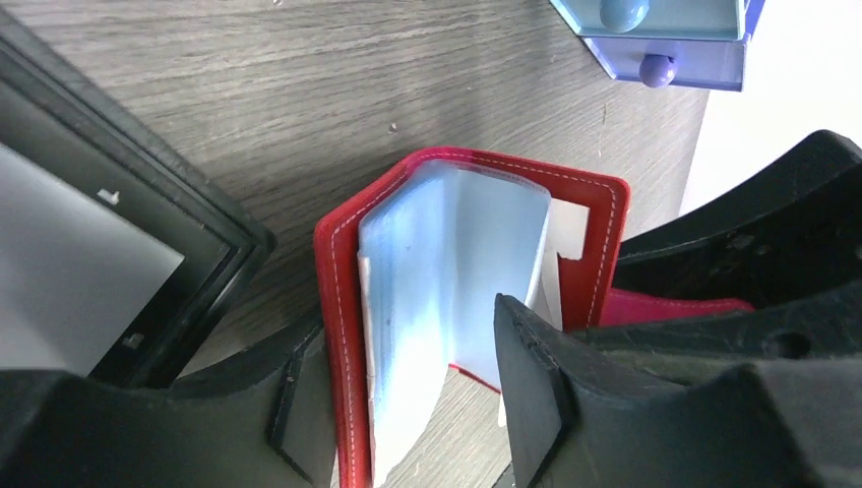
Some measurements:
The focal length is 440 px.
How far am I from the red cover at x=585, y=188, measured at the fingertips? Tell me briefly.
6.4 centimetres away.

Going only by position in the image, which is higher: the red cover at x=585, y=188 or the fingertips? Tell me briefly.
In the image, the red cover at x=585, y=188 appears higher than the fingertips.

